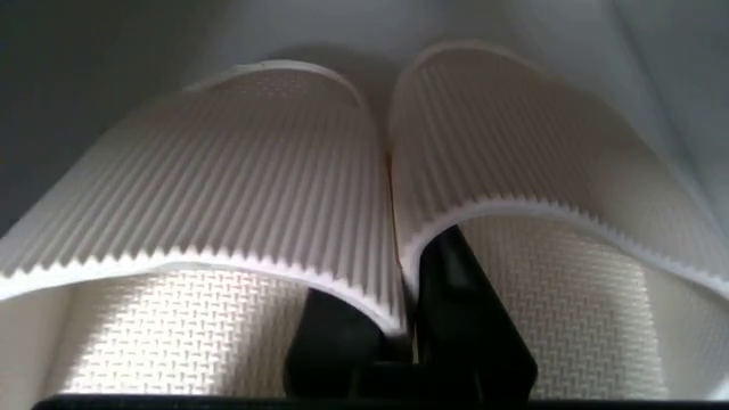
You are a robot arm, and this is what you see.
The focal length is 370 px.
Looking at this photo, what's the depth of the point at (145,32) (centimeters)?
20.9

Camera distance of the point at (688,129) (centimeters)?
22.2

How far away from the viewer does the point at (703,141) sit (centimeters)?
21.2

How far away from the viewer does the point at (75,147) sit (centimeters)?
23.2

